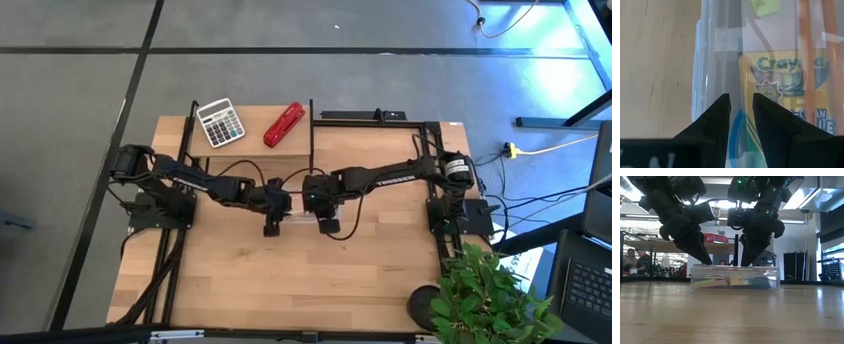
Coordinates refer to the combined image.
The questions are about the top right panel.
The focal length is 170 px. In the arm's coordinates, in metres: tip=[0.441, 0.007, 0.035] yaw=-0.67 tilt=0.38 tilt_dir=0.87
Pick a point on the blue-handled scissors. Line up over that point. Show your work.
Blue-handled scissors: at (735, 132)
Going straight down, the gripper lands at: (738, 96)
Gap right in the picture ≈ -0.002 m
Gap up in the picture ≈ -0.031 m
Picture right, in the arm's axes = (cos(yaw), sin(yaw)) = (cos(-0.67), sin(-0.67)) = (0.784, -0.621)
Picture up, in the arm's axes = (-sin(yaw), cos(yaw)) = (0.621, 0.784)
Move = gap right × picture right + gap up × picture up = -0.002 × (0.784, -0.621) + (-0.031) × (0.621, 0.784) = (-0.021, -0.023) m
Goal = tip + move = (0.441, 0.007) + (-0.021, -0.023) = (0.420, -0.016) m
Distance to move = √((-0.021)² + (-0.023)²) = 0.031 m
Lined up before the move (within 0.02 m)? 0.031 ≥ 0.02, so no
